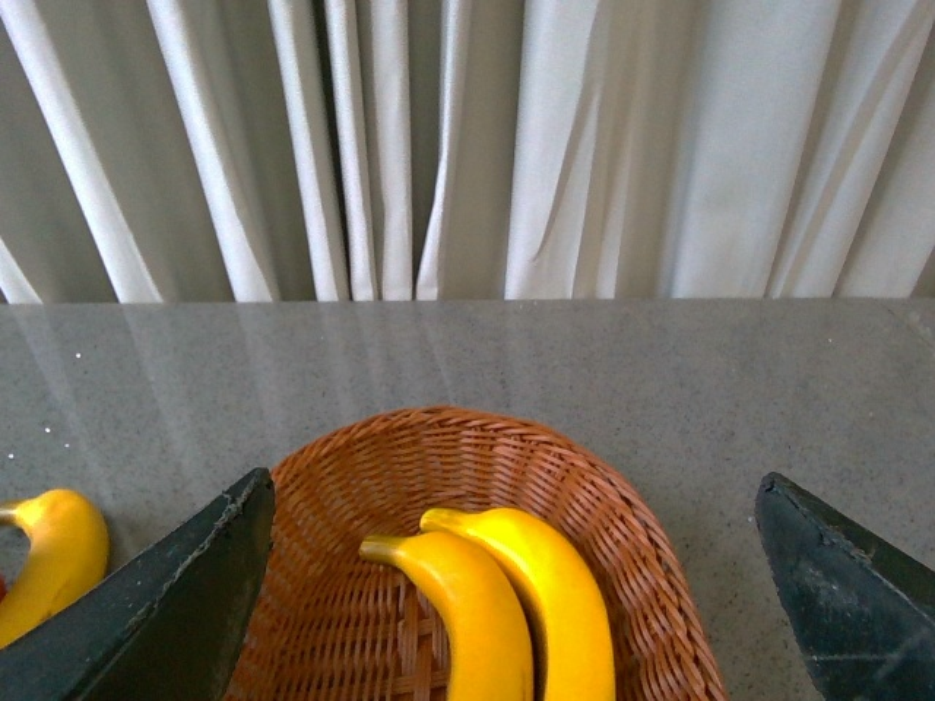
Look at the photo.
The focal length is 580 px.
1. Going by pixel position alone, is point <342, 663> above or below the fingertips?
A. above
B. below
B.
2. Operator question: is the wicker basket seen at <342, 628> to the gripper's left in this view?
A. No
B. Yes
B.
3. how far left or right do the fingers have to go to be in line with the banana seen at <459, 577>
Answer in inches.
Left: 0.5 inches.
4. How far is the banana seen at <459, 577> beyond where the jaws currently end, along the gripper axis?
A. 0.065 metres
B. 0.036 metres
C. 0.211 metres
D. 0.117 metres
D.
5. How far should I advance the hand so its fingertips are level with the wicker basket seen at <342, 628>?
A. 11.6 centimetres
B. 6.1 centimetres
A.
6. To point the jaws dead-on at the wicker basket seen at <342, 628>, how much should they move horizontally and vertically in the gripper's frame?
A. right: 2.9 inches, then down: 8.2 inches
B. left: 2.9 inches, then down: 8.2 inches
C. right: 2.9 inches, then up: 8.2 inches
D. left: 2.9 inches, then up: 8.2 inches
B.
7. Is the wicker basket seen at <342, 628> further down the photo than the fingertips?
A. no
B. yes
B.
